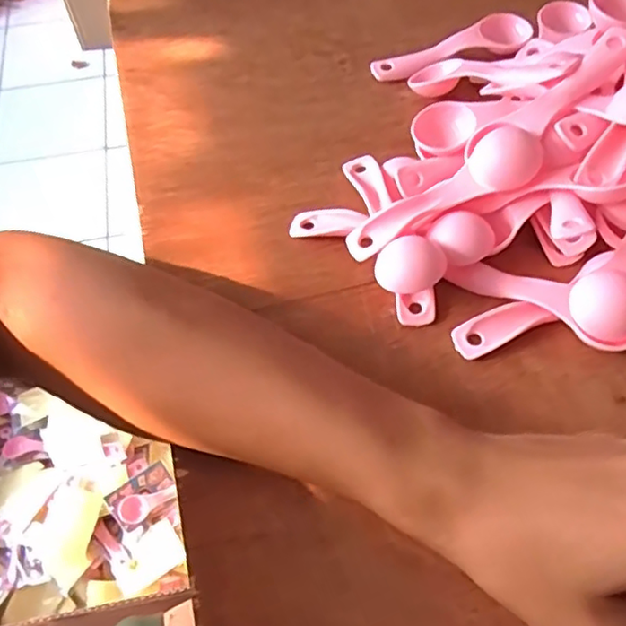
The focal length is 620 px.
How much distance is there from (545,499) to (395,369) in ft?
0.372

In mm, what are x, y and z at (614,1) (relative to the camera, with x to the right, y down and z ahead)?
(180, -185, 370)

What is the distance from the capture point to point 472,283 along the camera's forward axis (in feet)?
1.117

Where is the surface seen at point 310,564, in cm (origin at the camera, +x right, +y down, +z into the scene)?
(-0.1, 11.3, 27.9)

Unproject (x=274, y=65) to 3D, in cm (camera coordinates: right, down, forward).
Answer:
(-2.9, -18.6, 46.7)

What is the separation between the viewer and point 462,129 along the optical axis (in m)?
0.371

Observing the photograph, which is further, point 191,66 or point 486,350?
point 191,66

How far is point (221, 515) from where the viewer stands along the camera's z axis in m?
0.292

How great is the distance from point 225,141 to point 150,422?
0.699 ft

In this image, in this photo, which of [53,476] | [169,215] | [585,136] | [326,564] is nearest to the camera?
[326,564]

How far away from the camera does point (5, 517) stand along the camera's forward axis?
90.6 cm

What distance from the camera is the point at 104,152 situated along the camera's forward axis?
2.004 m

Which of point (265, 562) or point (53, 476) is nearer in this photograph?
point (265, 562)

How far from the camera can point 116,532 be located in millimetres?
894

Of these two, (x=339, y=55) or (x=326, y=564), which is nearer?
(x=326, y=564)

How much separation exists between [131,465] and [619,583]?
2.669ft

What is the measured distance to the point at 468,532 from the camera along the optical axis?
0.778 feet

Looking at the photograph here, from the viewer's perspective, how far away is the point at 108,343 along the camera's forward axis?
11.17 inches

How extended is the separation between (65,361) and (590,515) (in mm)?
226

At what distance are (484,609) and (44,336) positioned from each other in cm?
22.9

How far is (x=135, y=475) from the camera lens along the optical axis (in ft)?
3.010

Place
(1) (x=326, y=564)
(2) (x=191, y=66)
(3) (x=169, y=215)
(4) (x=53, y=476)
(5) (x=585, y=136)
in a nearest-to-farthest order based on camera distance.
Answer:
(1) (x=326, y=564), (5) (x=585, y=136), (3) (x=169, y=215), (2) (x=191, y=66), (4) (x=53, y=476)

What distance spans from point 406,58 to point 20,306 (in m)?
0.312
